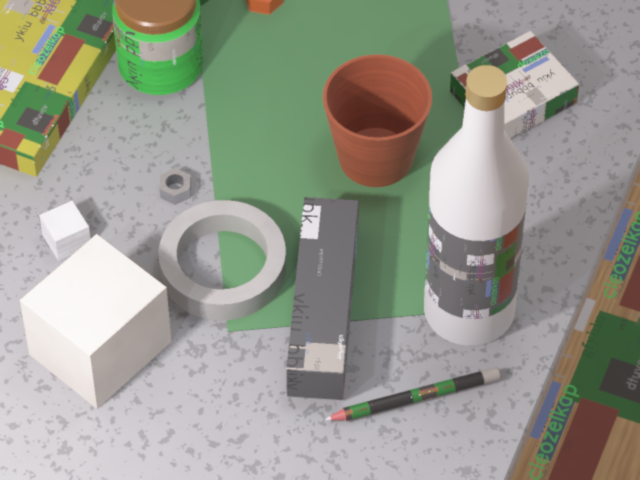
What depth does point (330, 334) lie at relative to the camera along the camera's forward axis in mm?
2154

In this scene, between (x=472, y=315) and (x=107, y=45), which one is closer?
(x=472, y=315)

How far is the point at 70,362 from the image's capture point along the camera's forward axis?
213.8 centimetres

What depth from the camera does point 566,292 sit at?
7.311 feet

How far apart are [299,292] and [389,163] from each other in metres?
0.151

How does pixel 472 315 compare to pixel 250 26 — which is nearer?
pixel 472 315

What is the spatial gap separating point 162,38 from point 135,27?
0.082 ft

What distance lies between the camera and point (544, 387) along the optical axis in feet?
7.141

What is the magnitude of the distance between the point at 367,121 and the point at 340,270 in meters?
0.180

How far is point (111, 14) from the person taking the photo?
2365 mm

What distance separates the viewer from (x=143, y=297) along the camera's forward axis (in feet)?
6.983

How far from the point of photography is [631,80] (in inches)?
92.83

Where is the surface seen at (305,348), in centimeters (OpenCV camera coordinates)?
(-1.2, 8.7, 214.7)

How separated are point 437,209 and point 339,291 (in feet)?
0.479

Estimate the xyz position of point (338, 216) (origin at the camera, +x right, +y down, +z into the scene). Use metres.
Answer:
(0.015, -0.020, 2.222)

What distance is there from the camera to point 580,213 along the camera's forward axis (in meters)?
2.275
